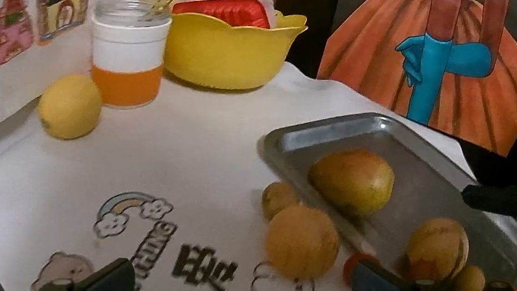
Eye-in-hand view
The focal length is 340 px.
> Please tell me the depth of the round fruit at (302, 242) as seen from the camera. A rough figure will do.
Maybe 19 cm.
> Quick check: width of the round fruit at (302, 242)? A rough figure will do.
Close to 5 cm.
